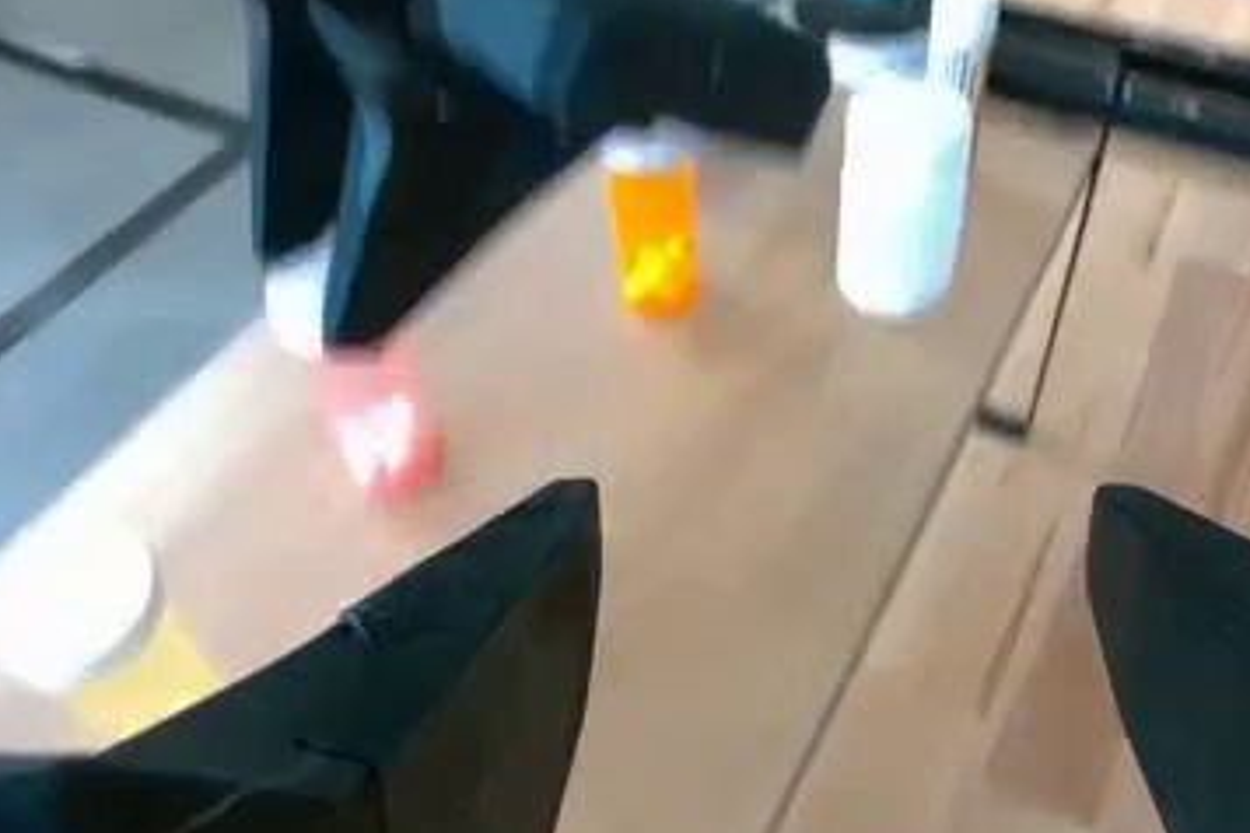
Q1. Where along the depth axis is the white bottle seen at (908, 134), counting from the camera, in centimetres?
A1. 28.9 centimetres.

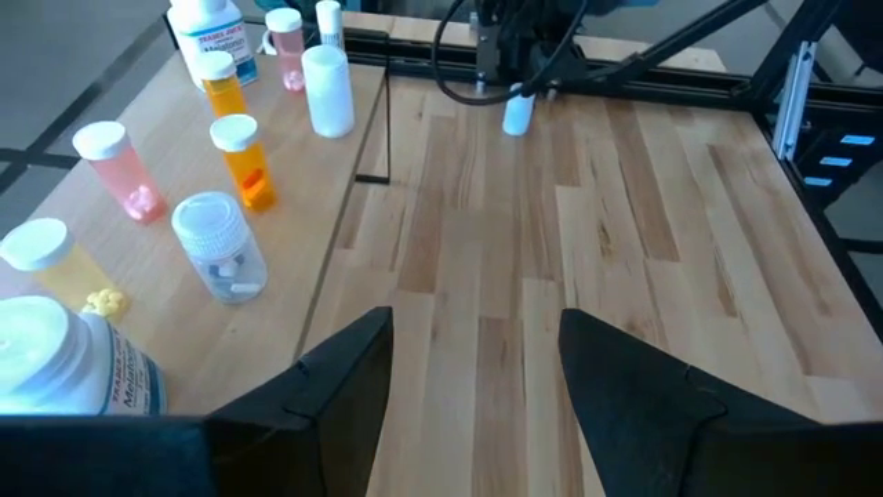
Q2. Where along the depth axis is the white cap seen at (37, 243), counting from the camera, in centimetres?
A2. 20.6 centimetres.

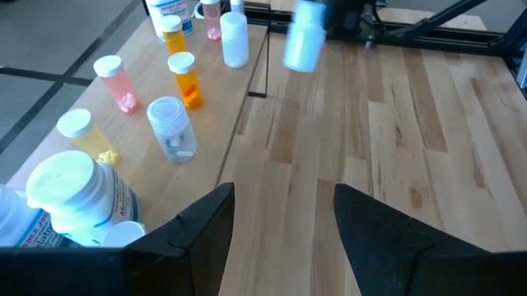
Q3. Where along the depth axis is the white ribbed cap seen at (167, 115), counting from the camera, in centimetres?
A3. 22.7 centimetres.

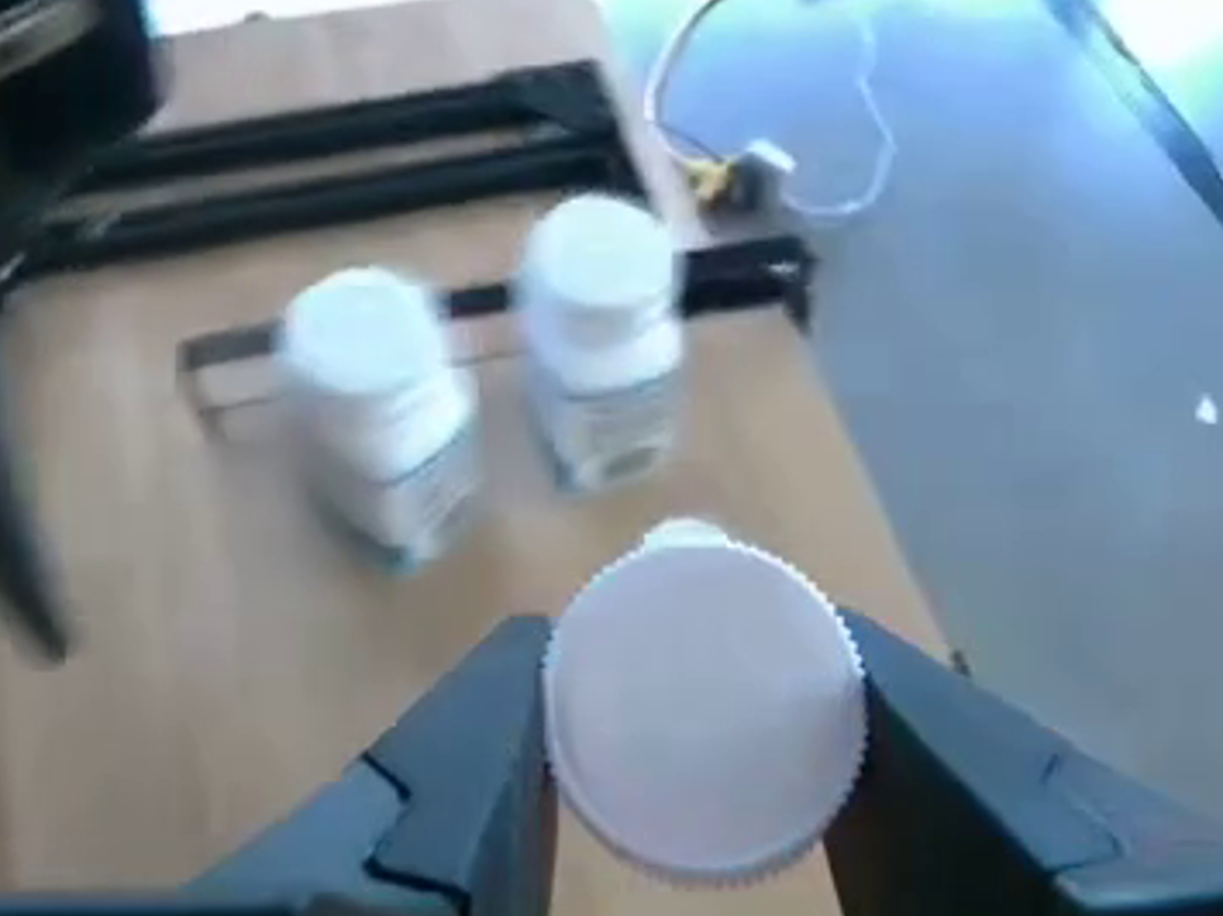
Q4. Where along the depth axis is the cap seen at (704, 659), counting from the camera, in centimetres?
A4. 8.5 centimetres.

